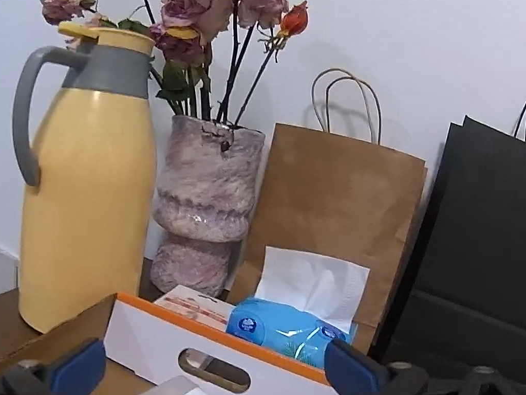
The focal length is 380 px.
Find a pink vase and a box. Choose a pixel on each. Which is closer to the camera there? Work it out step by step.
Pink vase: pixel (205, 203), depth ≈ 46.8 cm
Box: pixel (276, 393), depth ≈ 30.7 cm
Comparison: 30.7 < 46.8
Closer to the camera: box
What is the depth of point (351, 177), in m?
0.45
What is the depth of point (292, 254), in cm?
45.0
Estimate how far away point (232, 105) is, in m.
0.54
